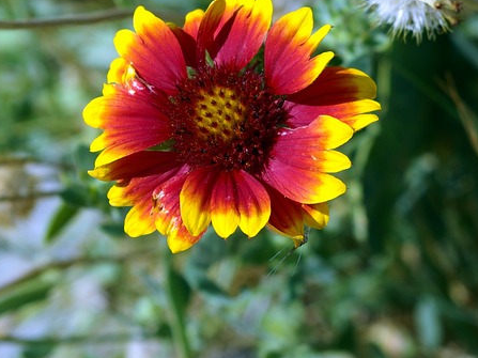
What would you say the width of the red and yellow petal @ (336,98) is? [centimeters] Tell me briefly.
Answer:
1.1 cm wide.
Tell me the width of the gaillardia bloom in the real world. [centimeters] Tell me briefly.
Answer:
That'd be about 5.8 cm.
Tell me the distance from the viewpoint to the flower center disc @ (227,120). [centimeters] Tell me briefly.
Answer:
23.1 cm from the camera.
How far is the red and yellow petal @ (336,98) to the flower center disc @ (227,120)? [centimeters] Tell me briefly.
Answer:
roughly 2.5 cm
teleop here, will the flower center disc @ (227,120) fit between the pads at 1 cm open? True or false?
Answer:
False.
